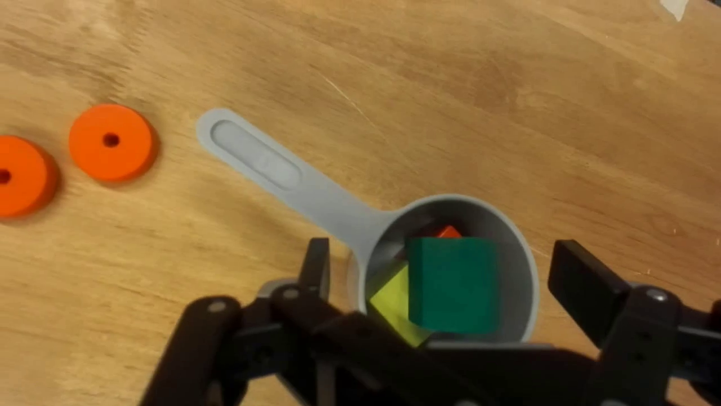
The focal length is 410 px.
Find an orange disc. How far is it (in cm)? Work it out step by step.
Pixel: (114, 145)
Edge pixels: (113, 104), (113, 181)
Size in the image = 181 - 104 = 77 px
Real size ~ 3.7 cm
Distance from the camera = focal length * real size / size in the image = 410 * 3.7 / 77 = 19.7 cm
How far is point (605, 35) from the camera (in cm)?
28.3
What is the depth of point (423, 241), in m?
0.203
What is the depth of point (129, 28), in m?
0.210
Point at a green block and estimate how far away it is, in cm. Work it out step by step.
Pixel: (454, 298)
Edge pixels: (453, 238), (453, 332)
Size in the image = 332 - 238 = 94 px
Real size ~ 4.4 cm
Distance from the camera = focal length * real size / size in the image = 410 * 4.4 / 94 = 19.2 cm
